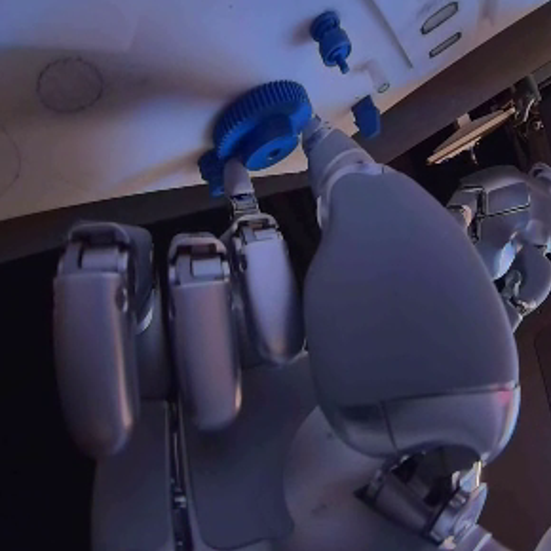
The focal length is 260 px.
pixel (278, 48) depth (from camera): 9.4 cm
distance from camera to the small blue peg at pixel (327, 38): 8.4 cm
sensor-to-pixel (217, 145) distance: 13.2 cm
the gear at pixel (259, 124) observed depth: 12.8 cm
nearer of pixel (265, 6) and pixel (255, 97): pixel (265, 6)
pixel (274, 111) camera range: 12.3 cm
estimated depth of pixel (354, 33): 9.8 cm
